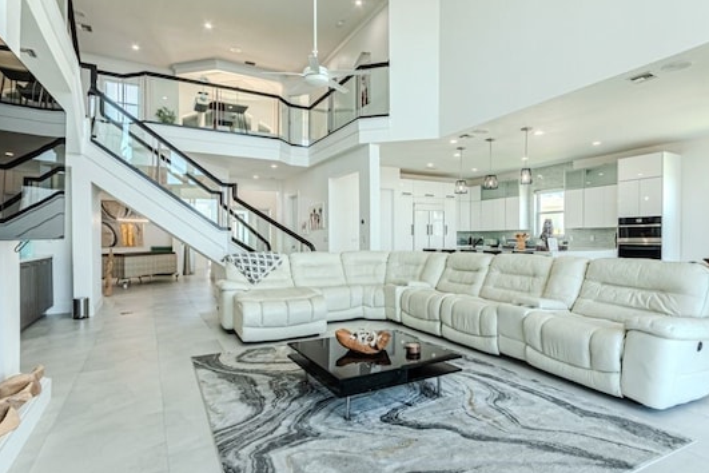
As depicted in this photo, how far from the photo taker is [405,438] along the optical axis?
91.1 inches

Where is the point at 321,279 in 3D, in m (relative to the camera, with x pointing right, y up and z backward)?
(-0.48, -0.64, -5.86)

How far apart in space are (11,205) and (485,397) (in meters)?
3.26

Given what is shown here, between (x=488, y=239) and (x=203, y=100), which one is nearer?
(x=203, y=100)

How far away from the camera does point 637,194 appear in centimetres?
699

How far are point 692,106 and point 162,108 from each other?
9076 mm

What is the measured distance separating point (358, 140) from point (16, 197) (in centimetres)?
520

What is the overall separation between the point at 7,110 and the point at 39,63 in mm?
2026

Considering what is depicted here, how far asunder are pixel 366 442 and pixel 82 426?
1824 millimetres

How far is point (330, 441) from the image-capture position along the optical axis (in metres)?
2.32

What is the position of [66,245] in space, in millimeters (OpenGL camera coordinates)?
(-4512, -138, -6435)

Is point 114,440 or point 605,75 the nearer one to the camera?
point 114,440

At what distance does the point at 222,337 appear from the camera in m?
4.81

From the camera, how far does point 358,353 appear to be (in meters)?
2.93

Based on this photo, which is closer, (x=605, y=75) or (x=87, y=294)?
(x=605, y=75)

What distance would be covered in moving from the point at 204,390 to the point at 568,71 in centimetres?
491

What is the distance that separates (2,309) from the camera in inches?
108

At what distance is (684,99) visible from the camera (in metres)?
4.67

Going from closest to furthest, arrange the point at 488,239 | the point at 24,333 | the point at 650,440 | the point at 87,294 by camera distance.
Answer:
the point at 650,440, the point at 24,333, the point at 87,294, the point at 488,239

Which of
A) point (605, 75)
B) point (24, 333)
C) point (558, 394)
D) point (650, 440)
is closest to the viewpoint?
point (650, 440)

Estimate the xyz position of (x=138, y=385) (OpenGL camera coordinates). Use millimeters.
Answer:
(-1752, -1213, -3299)

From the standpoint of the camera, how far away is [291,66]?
1116 centimetres

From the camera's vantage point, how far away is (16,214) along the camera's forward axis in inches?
94.6
